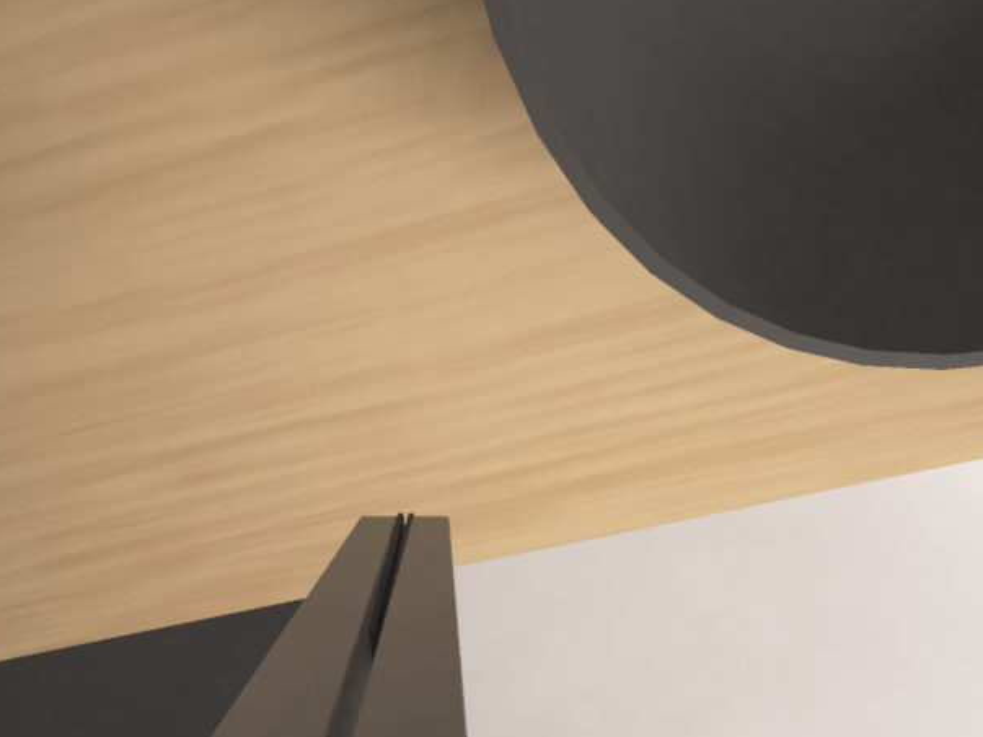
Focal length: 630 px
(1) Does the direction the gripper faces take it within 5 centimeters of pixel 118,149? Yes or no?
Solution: no
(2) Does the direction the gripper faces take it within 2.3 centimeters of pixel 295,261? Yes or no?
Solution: no
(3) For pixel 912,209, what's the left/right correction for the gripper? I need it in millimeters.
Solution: 100 millimeters right
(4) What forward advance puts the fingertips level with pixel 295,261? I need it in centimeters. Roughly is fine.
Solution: 6 centimeters
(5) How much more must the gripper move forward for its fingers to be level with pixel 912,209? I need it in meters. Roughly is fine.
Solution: 0.05 meters
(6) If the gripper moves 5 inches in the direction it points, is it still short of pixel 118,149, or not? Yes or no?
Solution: no
